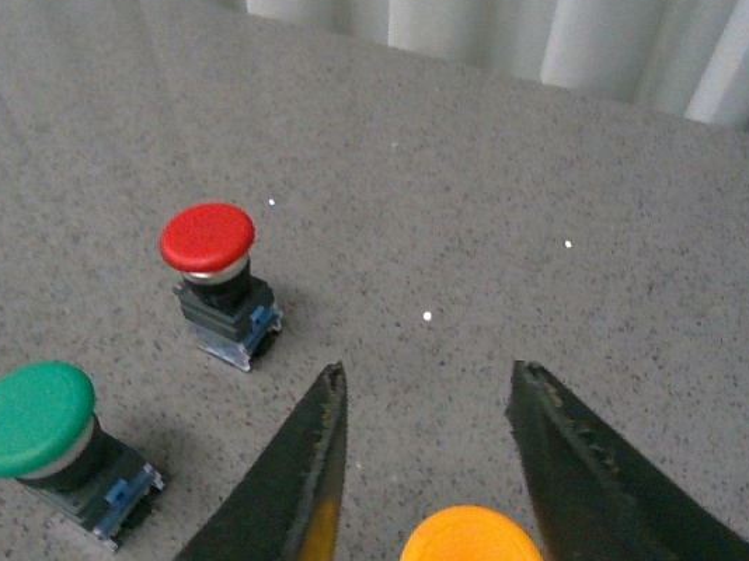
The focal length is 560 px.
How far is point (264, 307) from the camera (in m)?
0.26
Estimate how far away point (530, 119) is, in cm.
41.5
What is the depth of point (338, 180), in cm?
36.9
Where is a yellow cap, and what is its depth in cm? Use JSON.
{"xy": [474, 549], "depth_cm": 14.3}
